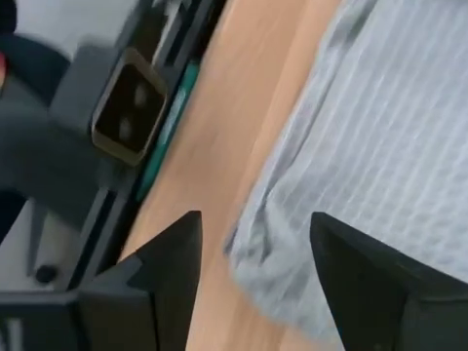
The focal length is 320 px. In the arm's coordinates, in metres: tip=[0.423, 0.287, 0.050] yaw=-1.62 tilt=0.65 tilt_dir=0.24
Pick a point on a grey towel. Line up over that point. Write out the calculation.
Grey towel: pixel (409, 150)
Going straight down, the gripper lands at: (278, 240)
Offset right in the picture: about 0.068 m
Offset up in the picture: about 0.043 m
Picture right, in the arm's axes = (cos(yaw), sin(yaw)) = (cos(-1.62), sin(-1.62)) = (-0.049, -0.999)
Picture up, in the arm's axes = (-sin(yaw), cos(yaw)) = (0.999, -0.049)
Move = offset right * picture right + offset up * picture up = 0.068 * (-0.049, -0.999) + 0.043 * (0.999, -0.049) = (0.040, -0.070) m
Goal = tip + move = (0.423, 0.287) + (0.040, -0.070) = (0.463, 0.217) m
Length of the move = sqrt(0.040^2 + (-0.070)^2) = 0.081 m
Lined up before moving (within 0.02 m)? 0.081 >= 0.02, so no
